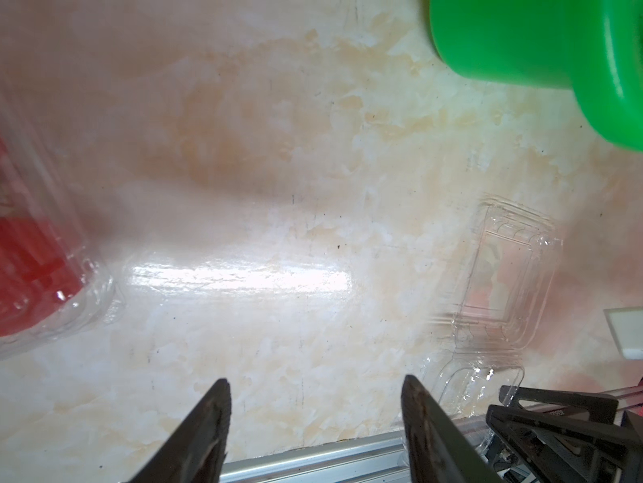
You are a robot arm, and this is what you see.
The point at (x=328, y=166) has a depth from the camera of 6.0 in.
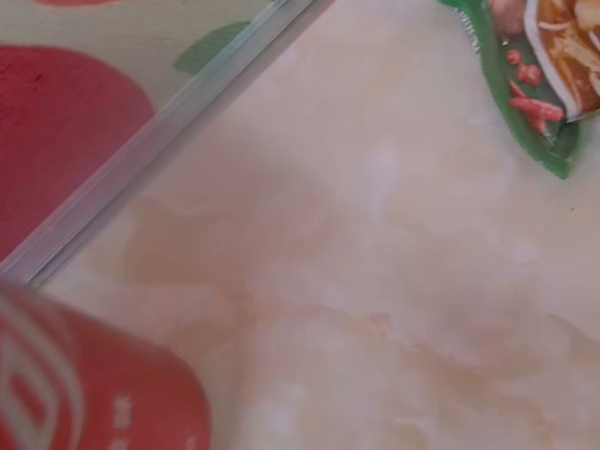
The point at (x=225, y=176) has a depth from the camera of 9.7 in.
